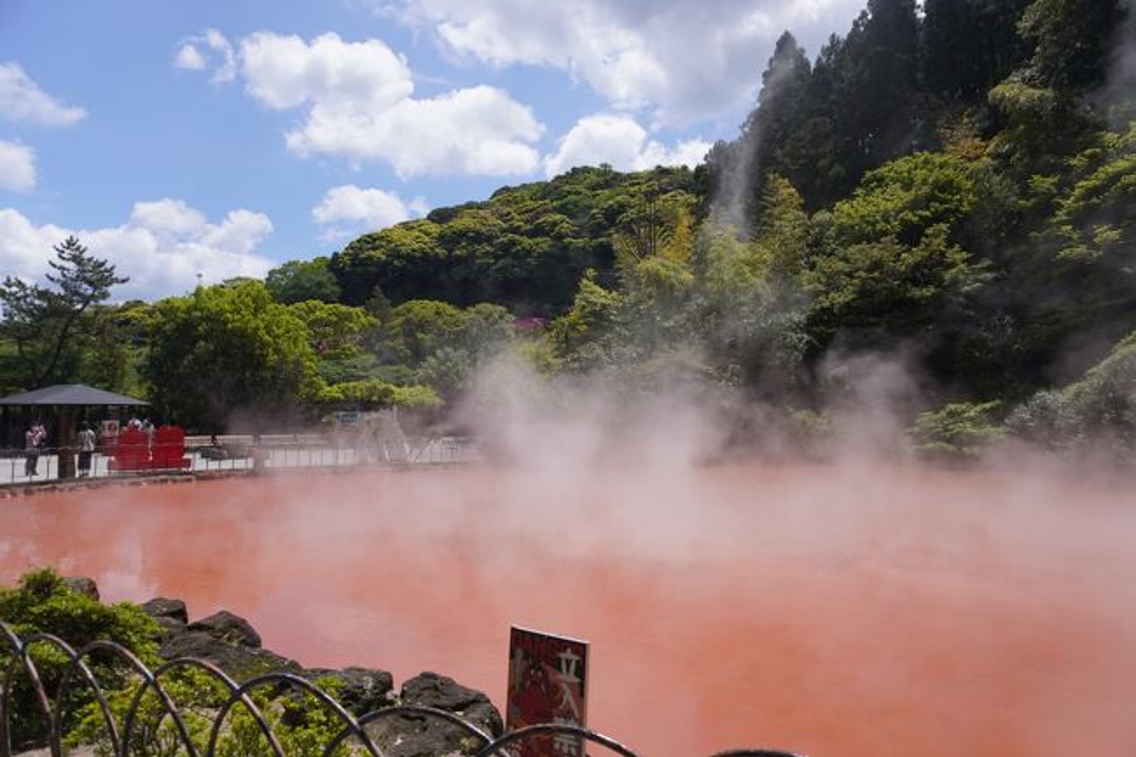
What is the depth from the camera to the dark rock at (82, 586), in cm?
644.5
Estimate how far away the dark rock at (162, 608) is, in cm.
648.0
